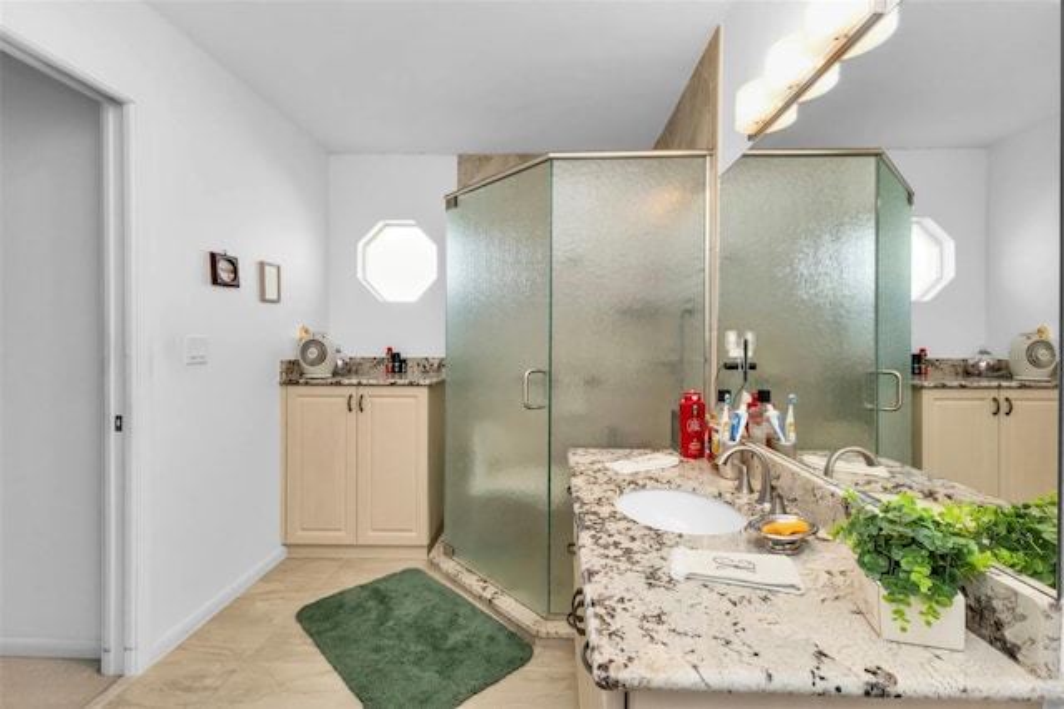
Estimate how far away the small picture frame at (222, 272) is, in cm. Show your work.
Edges: (224, 253), (224, 287)
True span ≈ 15.2 cm
Span in pixels = 287 - 253 = 34 px
Focal length ≈ 490 px
Depth = focal length × true span / span in pixels = 490 × 15.2 / 34 = 219.1 cm
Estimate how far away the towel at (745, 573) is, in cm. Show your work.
Edges: (668, 560), (800, 576)
True span ≈ 23.1 cm
Span in pixels = √((800 - 668)² + (576 - 560)²) = 133 px
Depth = focal length × true span / span in pixels = 490 × 23.1 / 133 = 85.1 cm
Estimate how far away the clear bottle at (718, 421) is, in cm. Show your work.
Edges: (722, 391), (716, 456)
True span ≈ 21.2 cm
Span in pixels = √((722 - 716)² + (456 - 391)²) = 65 px
Depth = focal length × true span / span in pixels = 490 × 21.2 / 65 = 159.8 cm
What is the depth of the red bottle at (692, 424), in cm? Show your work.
Edges: (692, 390), (692, 459)
True span ≈ 24.0 cm
Span in pixels = 459 - 390 = 69 px
Depth = focal length × true span / span in pixels = 490 × 24.0 / 69 = 170.4 cm
